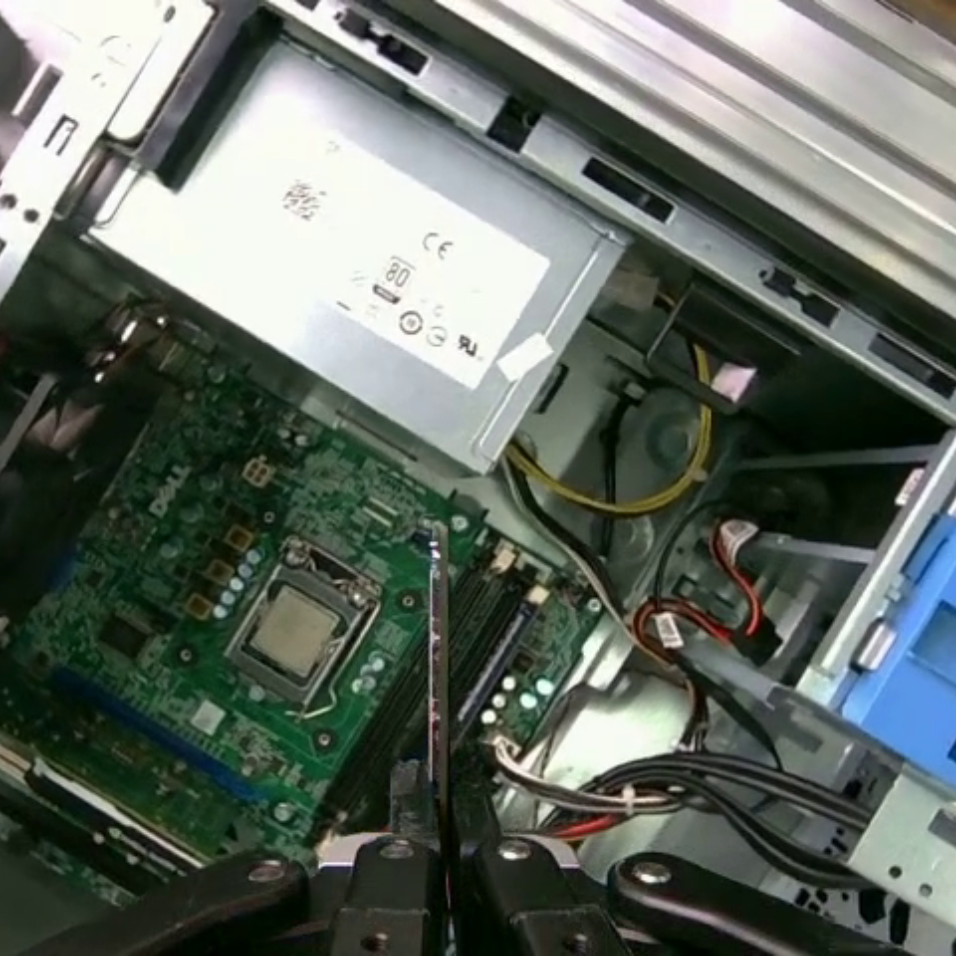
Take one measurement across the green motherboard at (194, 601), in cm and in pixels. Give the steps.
Physical span ≈ 17.8 cm
Endpoints: (85, 785), (306, 416)
Apparent span = √((306 − 85)² + (785 − 416)²) = 430 px
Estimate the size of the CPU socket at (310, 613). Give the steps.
Physical span ≈ 6.5 cm
Endpoints: (269, 688), (339, 563)
Apparent span = √((339 − 269)² + (688 − 563)²) = 143 px
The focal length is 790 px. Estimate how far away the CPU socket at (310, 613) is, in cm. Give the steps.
Depth = focal length × physical span ÷ apparent span = 790 × 6.5 ÷ 143 = 35.9 cm
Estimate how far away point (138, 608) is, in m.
0.36
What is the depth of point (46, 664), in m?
0.36
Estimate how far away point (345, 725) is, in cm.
36.5
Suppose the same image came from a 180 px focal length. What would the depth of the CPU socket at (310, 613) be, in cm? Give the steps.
Depth = focal length × physical span ÷ apparent span = 180 × 6.5 ÷ 143 = 8.2 cm
